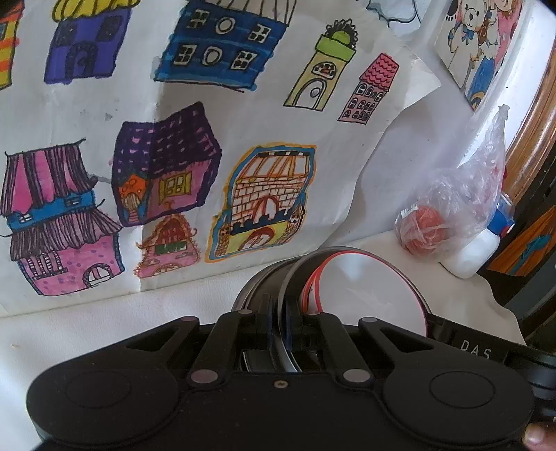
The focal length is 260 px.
Range to the spot at (458, 309)? A rough figure will do. Tell me briefly. -> Along the camera's viewing axis, the spot at (458, 309) is 0.30 metres out.
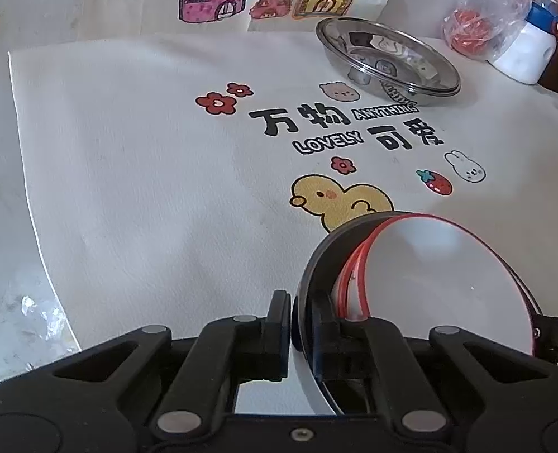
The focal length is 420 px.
Range to the spot at (70, 240)? A rough figure will do. Tell me briefly. -> Along the camera's viewing axis, the spot at (70, 240) is 0.20 metres out.
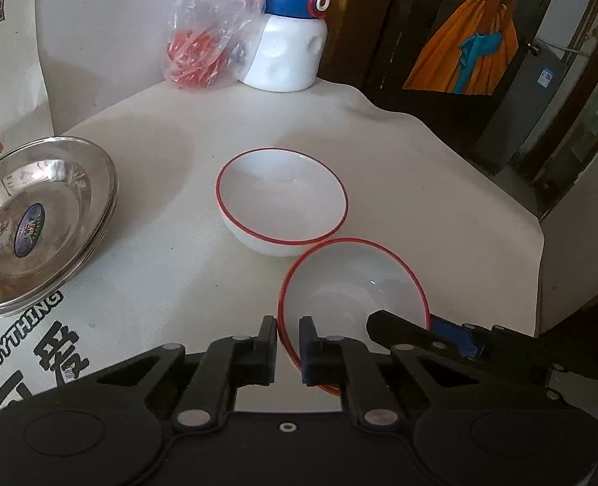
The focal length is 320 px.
Range to the spot at (294, 470)? A rough figure will do. Tell me briefly. -> Along the camera's viewing axis, the spot at (294, 470) is 0.05 metres out.
